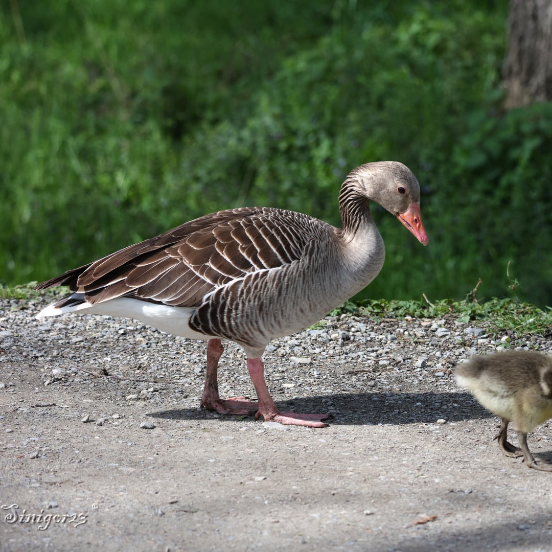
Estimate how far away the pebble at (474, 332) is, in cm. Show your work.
Opposite edges: (463, 331), (484, 333)
Actual size ≈ 16.8 cm
Size in the image = sqrt((484 - 463)^2 + (333 - 331)^2) = 21 px
Focal length ≈ 1580 px
Depth = focal length * actual size / size in the image = 1580 * 16.8 / 21 = 1264.0 cm
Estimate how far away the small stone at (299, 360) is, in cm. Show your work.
Opposite edges: (289, 359), (312, 360)
Actual size ≈ 16.6 cm
Size in the image = sqrt((312 - 289)^2 + (360 - 359)^2) = 23 px
Depth = focal length * actual size / size in the image = 1580 * 16.6 / 23 = 1140.3 cm
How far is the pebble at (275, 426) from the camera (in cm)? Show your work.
Opposite edges: (262, 423), (288, 427)
Actual size ≈ 15.8 cm
Size in the image = sqrt((288 - 262)^2 + (427 - 423)^2) = 26 px
Depth = focal length * actual size / size in the image = 1580 * 15.8 / 26 = 960.2 cm
